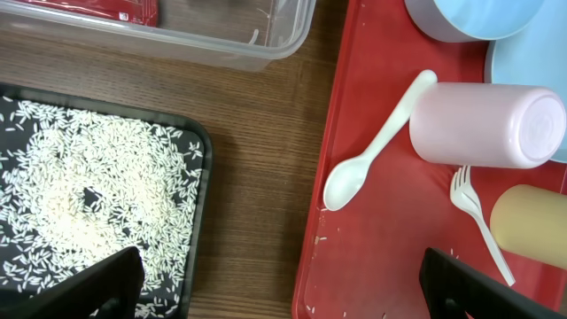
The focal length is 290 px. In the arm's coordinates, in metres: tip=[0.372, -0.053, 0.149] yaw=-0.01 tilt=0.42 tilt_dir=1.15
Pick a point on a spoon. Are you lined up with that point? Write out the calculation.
Spoon: at (347, 176)
Where the gripper would land: (249, 185)
Error right in the image ≈ 0.088 m
Error up in the image ≈ 0.008 m
Image right, in the arm's axes = (cos(yaw), sin(yaw)) = (cos(-0.01), sin(-0.01)) = (1.000, -0.010)
Image up, in the arm's axes = (-sin(yaw), cos(yaw)) = (0.010, 1.000)
Move = error right × image right + error up × image up = 0.088 × (1.000, -0.010) + 0.008 × (0.010, 1.000) = (0.088, 0.007) m
Target = tip + move = (0.372, -0.053) + (0.088, 0.007) = (0.460, -0.046) m
Length of the move = √(0.088² + 0.007²) = 0.088 m
Lined up (within 0.02 m)? 0.088 ≥ 0.02, so no
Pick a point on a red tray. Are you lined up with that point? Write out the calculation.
Red tray: at (367, 242)
Where the gripper would land: (249, 185)
Error right in the image ≈ 0.114 m
Error up in the image ≈ -0.057 m
Image right, in the arm's axes = (cos(yaw), sin(yaw)) = (cos(-0.01), sin(-0.01)) = (1.000, -0.010)
Image up, in the arm's axes = (-sin(yaw), cos(yaw)) = (0.010, 1.000)
Move = error right × image right + error up × image up = 0.114 × (1.000, -0.010) + (-0.057) × (0.010, 1.000) = (0.113, -0.058) m
Target = tip + move = (0.372, -0.053) + (0.113, -0.058) = (0.485, -0.111) m
Length of the move = √(0.113² + (-0.058)²) = 0.127 m
Lined up (within 0.02 m)? 0.127 ≥ 0.02, so no
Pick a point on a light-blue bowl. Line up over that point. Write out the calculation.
Light-blue bowl: at (526, 57)
Where the gripper would land: (249, 185)
Error right in the image ≈ 0.276 m
Error up in the image ≈ 0.127 m
Image right, in the arm's axes = (cos(yaw), sin(yaw)) = (cos(-0.01), sin(-0.01)) = (1.000, -0.010)
Image up, in the arm's axes = (-sin(yaw), cos(yaw)) = (0.010, 1.000)
Move = error right × image right + error up × image up = 0.276 × (1.000, -0.010) + 0.127 × (0.010, 1.000) = (0.277, 0.124) m
Target = tip + move = (0.372, -0.053) + (0.277, 0.124) = (0.649, 0.071) m
Length of the move = √(0.277² + 0.124²) = 0.303 m
Lined up before the move (within 0.02 m)? 0.303 ≥ 0.02, so no
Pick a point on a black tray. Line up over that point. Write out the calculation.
Black tray: at (16, 92)
Where the gripper would land: (249, 185)
Error right in the image ≈ -0.174 m
Error up in the image ≈ 0.073 m
Image right, in the arm's axes = (cos(yaw), sin(yaw)) = (cos(-0.01), sin(-0.01)) = (1.000, -0.010)
Image up, in the arm's axes = (-sin(yaw), cos(yaw)) = (0.010, 1.000)
Move = error right × image right + error up × image up = -0.174 × (1.000, -0.010) + 0.073 × (0.010, 1.000) = (-0.173, 0.075) m
Target = tip + move = (0.372, -0.053) + (-0.173, 0.075) = (0.199, 0.022) m
Length of the move = √((-0.173)² + 0.075²) = 0.189 m
Lined up before the move (within 0.02 m)? 0.189 ≥ 0.02, so no
